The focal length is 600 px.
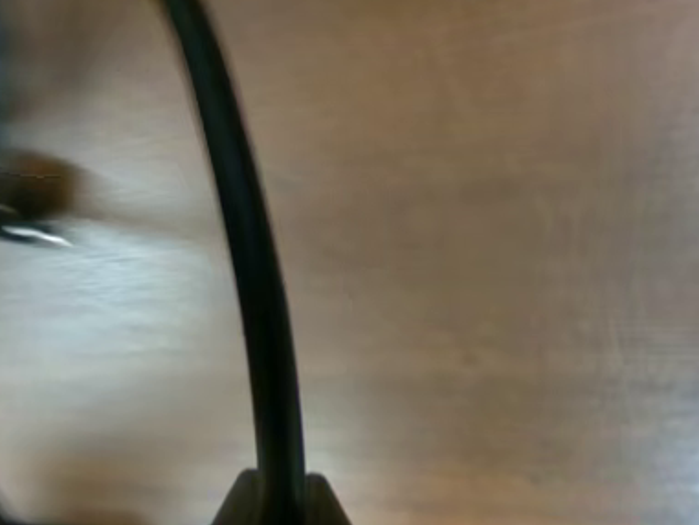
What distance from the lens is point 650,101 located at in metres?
0.136

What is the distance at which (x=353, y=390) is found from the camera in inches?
8.39

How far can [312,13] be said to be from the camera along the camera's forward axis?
13.8 centimetres

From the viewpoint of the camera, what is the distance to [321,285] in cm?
18.7

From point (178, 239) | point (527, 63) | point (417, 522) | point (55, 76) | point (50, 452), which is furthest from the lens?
point (50, 452)

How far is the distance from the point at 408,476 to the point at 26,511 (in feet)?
0.858

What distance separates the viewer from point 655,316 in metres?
0.169

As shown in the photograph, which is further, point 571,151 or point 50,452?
point 50,452

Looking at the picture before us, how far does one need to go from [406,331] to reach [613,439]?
0.078m

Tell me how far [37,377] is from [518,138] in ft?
0.739

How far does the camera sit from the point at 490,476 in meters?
0.226

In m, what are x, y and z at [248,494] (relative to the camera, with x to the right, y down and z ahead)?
(-0.014, 0.032, 0.080)

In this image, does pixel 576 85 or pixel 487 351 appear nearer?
pixel 576 85

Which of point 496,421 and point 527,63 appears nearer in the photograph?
point 527,63

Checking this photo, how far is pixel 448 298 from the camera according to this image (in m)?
0.179

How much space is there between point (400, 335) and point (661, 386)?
77mm

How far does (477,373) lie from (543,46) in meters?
0.103

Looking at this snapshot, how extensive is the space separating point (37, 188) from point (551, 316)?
16.5 centimetres

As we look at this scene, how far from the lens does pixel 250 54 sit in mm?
147

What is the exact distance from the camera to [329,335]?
0.654ft

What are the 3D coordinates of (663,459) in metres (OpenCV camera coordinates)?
(0.102, 0.065, 0.202)

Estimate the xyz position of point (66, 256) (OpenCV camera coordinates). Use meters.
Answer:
(-0.101, -0.002, 0.203)

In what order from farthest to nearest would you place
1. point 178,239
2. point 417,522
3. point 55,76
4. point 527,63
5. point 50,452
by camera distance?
point 50,452
point 417,522
point 178,239
point 55,76
point 527,63
